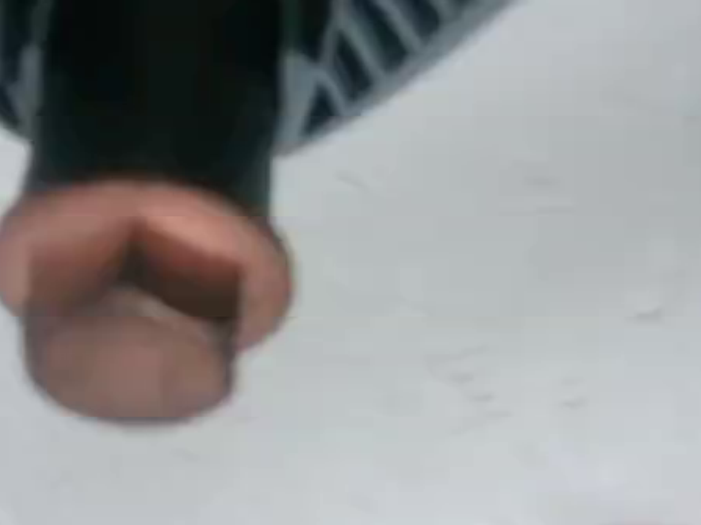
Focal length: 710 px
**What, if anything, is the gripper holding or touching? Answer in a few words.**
Unclear, maybe a round brownish piece

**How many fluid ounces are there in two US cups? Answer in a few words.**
16 fluid ounces

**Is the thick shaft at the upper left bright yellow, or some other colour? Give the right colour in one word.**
Black

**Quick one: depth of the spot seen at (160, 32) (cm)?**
Roughly 9.8 centimeters

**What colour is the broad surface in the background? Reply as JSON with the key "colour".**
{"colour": "light grey"}

